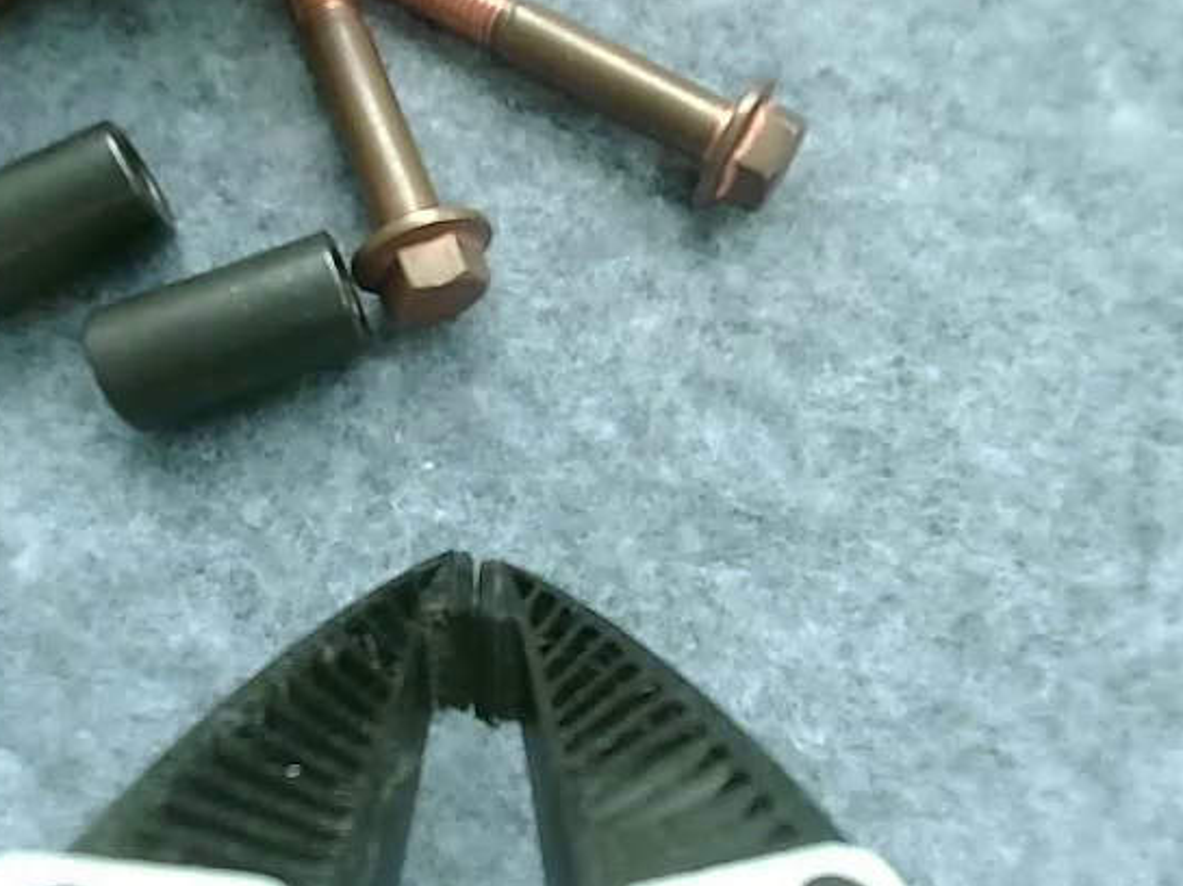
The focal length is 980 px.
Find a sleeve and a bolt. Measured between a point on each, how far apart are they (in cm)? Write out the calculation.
Sleeve: at (226, 326), depth ≈ 12.9 cm
Bolt: at (363, 87), depth ≈ 14.2 cm
Offset across the image ≈ 3.9 cm
Depth offset = 14.2 − 12.9 = 1.3 cm
Total distance = √(offset across the image² + depth offset²) = √(3.9² + 1.3²) = 4.1 cm
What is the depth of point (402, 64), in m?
0.151
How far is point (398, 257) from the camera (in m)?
0.133
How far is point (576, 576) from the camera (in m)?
0.138
